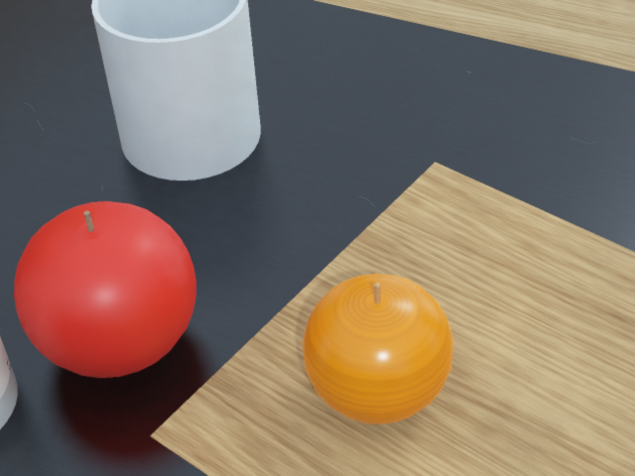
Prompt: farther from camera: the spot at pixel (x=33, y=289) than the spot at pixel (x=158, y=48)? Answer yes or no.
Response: No.

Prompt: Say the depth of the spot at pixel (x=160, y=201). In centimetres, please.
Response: Measured from the camera, the spot at pixel (x=160, y=201) is 59.8 centimeters away.

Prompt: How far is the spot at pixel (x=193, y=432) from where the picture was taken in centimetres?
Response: The estimated depth of the spot at pixel (x=193, y=432) from the camera is 48.9 centimeters.

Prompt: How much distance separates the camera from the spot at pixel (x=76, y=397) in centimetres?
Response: Along the camera's viewing axis, the spot at pixel (x=76, y=397) is 50.6 centimeters out.

